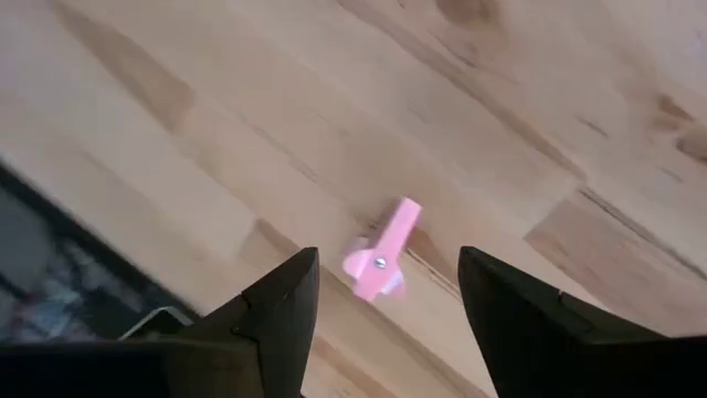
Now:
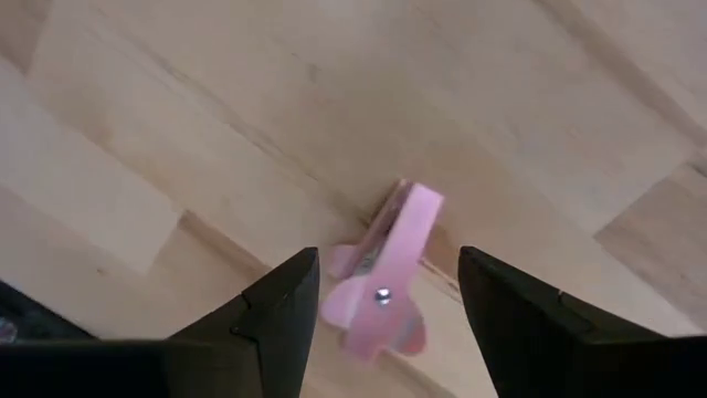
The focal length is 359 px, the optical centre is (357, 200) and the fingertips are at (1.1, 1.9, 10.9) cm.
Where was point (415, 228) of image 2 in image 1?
[403, 224]
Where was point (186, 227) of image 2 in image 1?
[259, 229]
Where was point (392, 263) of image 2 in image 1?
[387, 244]
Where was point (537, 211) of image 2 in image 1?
[484, 219]
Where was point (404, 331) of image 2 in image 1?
[392, 283]
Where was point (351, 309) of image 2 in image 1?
[361, 267]
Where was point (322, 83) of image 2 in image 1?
[347, 139]
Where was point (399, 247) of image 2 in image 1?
[392, 234]
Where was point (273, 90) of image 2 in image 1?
[317, 143]
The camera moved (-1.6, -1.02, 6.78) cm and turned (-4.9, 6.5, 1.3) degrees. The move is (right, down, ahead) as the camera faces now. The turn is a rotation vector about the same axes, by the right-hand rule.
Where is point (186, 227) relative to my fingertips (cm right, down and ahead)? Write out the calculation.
Same point in image 1: (259, 229)
Lens distortion: small
Corrected for the turn = (259, 229) rotated by (4.9, -6.5, -1.3) degrees = (214, 201)
Parallax in x = 214 − 186 = 28 px
Pixels from centre = 214 − 357 = -143 px
Depth = (focal length × move right − pixels from centre × move ahead) / parallax = (359 × (-1.6) − (-143) × 6.78) / 28 = (-574.4 − (-969.54)) / 28 = 395.14 / 28 = 14.1 cm
Right of the camera = (x − centre x) × depth / focal length = (186 − 357) × 14.1 / 359 = -6.7 cm
Down from the camera = (y − centre y) × depth / focal length = (227 − 200) × 14.1 / 359 = 1.1 cm
Offset = (right, down, depth) − fingertips = (-6.7, 1.1, 14.1) − (1.1, 1.9, 10.9) = (-7.8, -0.8, 3.2) cm
Would closing now pinch that exact spot? no
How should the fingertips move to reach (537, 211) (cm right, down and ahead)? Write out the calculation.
Same point in image 1: (484, 219)
Lens distortion: small
Corrected for the turn = (484, 219) rotated by (4.9, -6.5, -1.3) degrees = (440, 186)
Parallax in x = 440 − 537 = -97 px
Pixels from centre = 440 − 357 = 83 px
Depth = (focal length × move right − pixels from centre × move ahead) / parallax = (359 × (-1.6) − 83 × 6.78) / (-97) = (-574.4 − 562.74) / (-97) = -1137.14 / (-97) = 11.7 cm
Right of the camera = (x − centre x) × depth / focal length = (537 − 357) × 11.7 / 359 = 5.9 cm
Down from the camera = (y − centre y) × depth / focal length = (211 − 200) × 11.7 / 359 = 0.4 cm
Offset = (right, down, depth) − fingertips = (5.9, 0.4, 11.7) − (1.1, 1.9, 10.9) = (4.8, -1.5, 0.8) cm
Would closing now pinch that exact spot? maybe
